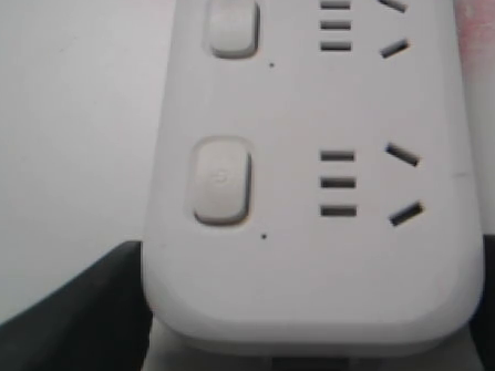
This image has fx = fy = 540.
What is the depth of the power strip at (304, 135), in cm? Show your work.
True size ≈ 6.4 cm
Opposite edges: (158, 135), (467, 135)
Size in the image = 467 - 158 = 309 px
Depth = focal length * true size / size in the image = 540 * 6.4 / 309 = 11.2 cm
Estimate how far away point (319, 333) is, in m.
0.10
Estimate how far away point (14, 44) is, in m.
0.17
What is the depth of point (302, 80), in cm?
11.7
